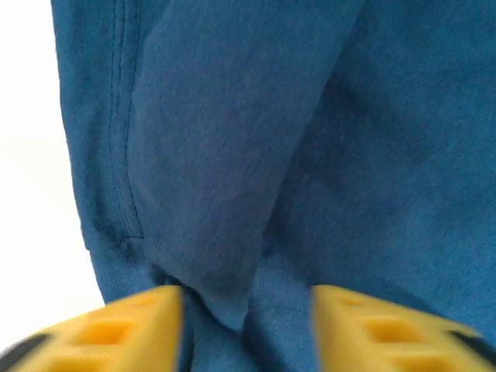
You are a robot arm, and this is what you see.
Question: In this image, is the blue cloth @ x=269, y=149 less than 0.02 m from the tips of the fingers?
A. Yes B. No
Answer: B

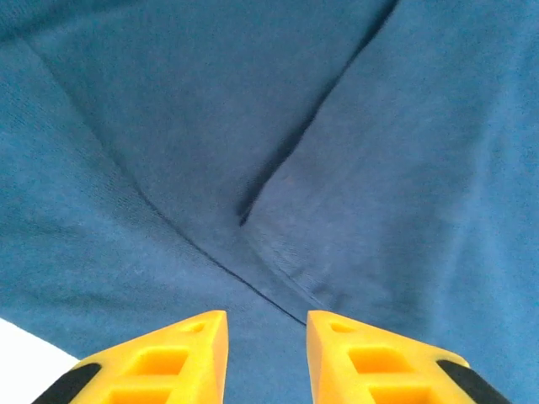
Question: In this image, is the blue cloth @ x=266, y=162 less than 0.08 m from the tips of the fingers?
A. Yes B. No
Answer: A

